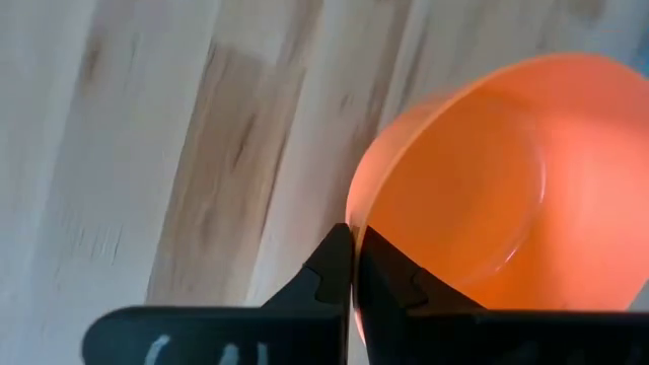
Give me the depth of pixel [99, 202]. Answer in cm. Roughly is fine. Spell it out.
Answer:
Thirteen centimetres.
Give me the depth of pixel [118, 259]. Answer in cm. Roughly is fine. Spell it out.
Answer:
Thirteen centimetres.
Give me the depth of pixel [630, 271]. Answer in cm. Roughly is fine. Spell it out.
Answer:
Twelve centimetres.
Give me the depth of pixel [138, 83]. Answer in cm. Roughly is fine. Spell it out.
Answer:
Twelve centimetres.
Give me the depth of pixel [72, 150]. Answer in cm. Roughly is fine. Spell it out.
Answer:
Twelve centimetres.
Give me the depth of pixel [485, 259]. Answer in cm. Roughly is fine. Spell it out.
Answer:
Fifteen centimetres.
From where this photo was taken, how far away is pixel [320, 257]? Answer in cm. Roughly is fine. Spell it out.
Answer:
Eight centimetres.
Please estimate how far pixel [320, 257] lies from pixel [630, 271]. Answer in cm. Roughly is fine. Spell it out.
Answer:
Thirteen centimetres.
